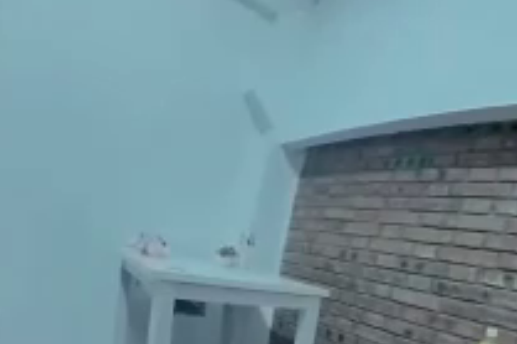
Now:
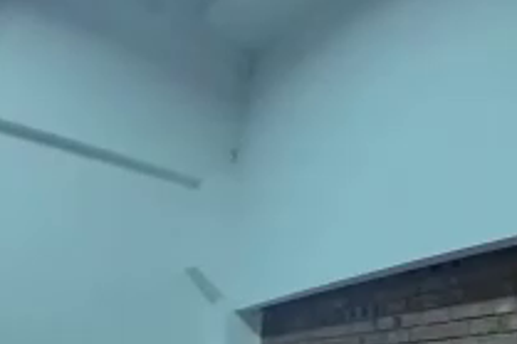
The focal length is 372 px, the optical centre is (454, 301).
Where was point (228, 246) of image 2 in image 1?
[290, 83]
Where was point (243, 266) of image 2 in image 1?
[300, 102]
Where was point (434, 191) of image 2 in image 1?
[514, 48]
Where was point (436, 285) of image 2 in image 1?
[490, 145]
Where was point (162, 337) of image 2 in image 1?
[204, 151]
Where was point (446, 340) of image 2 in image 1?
[486, 198]
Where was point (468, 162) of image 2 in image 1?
out of view
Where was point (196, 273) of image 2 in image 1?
[252, 100]
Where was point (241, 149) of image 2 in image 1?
out of view
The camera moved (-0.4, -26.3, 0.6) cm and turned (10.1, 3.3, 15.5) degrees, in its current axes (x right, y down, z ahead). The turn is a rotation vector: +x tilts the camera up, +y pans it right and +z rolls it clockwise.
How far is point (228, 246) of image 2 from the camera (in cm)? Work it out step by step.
Same point in image 1: (290, 83)
Lens distortion: too large to triangulate
Depth by eye ≈ 181.8 cm
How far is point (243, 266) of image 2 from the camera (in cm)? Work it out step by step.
Same point in image 1: (300, 102)
Lens distortion: too large to triangulate
Depth by eye ≈ 171.4 cm
